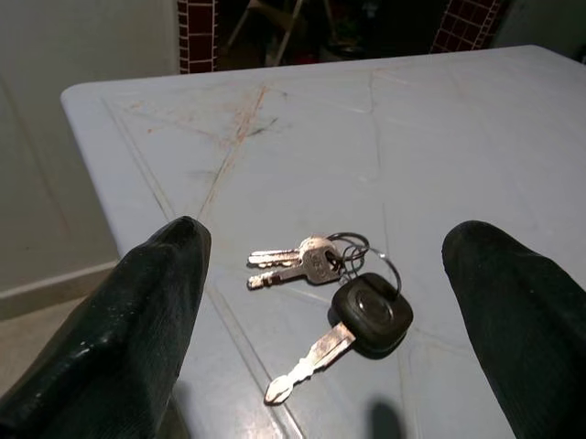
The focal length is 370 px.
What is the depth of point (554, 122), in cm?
40.9
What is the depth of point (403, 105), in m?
0.37
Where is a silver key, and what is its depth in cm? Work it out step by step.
Pixel: (326, 349)
Edges: (265, 401), (349, 330)
Span in the image = √((349 − 265)² + (401 − 330)²) = 110 px
Actual span ≈ 4.6 cm
Depth = focal length × actual span / span in the image = 370 × 4.6 / 110 = 15.5 cm
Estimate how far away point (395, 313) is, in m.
0.16
